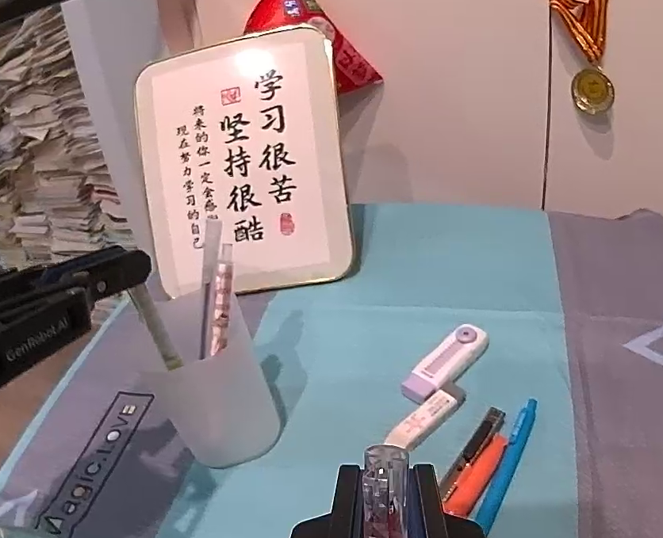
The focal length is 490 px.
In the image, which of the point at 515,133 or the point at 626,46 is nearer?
the point at 626,46

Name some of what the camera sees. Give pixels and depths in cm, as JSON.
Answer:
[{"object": "orange pen", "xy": [471, 473], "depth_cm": 25.5}, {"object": "green pen", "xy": [153, 331], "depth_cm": 26.2}, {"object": "eraser", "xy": [426, 419], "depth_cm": 29.4}, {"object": "correction tape", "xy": [446, 361], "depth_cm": 32.7}, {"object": "blue pen", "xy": [507, 460], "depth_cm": 26.0}, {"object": "cup", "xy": [228, 398], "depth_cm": 27.0}]

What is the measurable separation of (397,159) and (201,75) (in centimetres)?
37.5

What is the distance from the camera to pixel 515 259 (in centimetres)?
43.7

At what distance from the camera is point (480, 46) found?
1.925 feet

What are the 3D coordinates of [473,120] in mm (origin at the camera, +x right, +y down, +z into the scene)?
(194, -216, 650)

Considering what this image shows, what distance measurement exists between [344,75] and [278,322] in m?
0.389

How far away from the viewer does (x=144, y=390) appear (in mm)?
374

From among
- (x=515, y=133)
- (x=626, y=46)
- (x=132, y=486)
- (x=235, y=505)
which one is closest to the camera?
(x=235, y=505)

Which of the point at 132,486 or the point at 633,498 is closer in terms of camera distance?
the point at 633,498

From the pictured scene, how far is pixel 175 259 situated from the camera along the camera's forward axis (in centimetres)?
45.8

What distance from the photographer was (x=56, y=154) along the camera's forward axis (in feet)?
3.494

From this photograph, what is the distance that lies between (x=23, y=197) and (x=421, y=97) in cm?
118.3

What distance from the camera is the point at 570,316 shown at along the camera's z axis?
36.2 centimetres

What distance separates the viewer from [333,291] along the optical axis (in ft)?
1.437

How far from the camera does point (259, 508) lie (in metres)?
0.270

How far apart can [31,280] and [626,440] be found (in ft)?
1.194

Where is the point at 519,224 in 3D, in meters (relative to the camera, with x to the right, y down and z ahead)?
(0.197, -0.052, 0.490)
